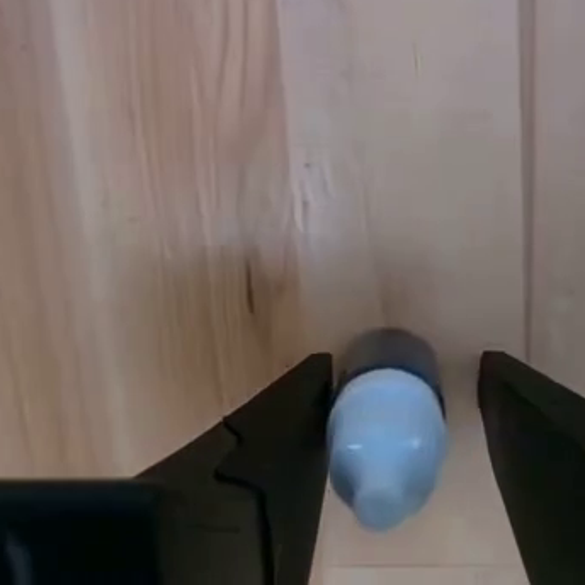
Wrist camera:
**To pick up the small food coloring bottle near (385, 441), how wide is it across? Reply in plain English.**
Edge to edge, the small food coloring bottle near (385, 441) spans 1.9 cm.

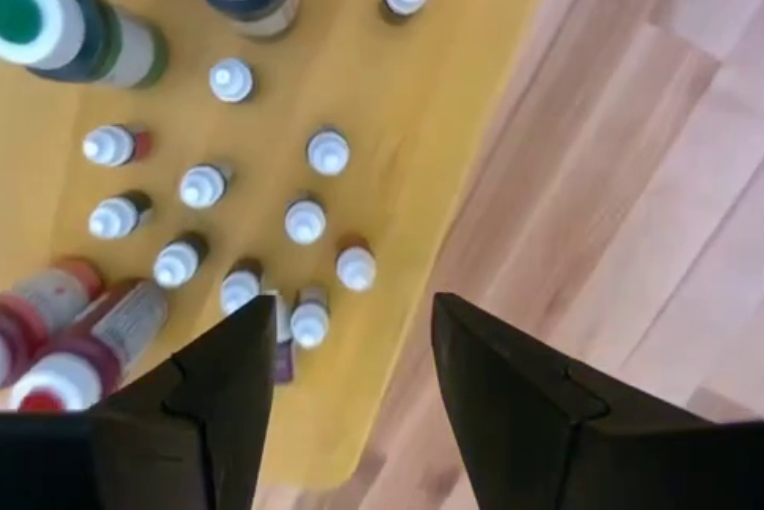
**To pick up the food coloring near (307, 221), how wide is it across? Reply in plain English.**
Edge to edge, the food coloring near (307, 221) spans 1.8 cm.

